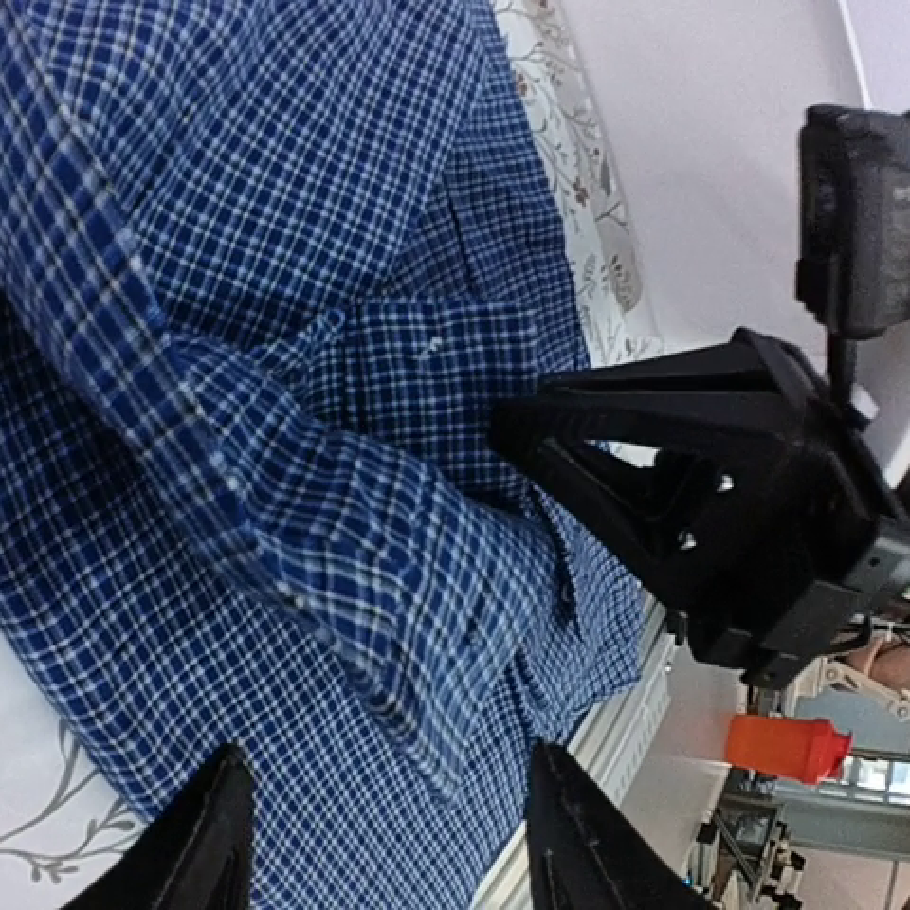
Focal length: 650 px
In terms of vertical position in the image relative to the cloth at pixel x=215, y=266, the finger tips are further down.
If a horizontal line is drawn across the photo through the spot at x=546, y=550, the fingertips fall below it.
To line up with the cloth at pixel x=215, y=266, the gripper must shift left.
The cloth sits 15.0 centimeters from the camera.
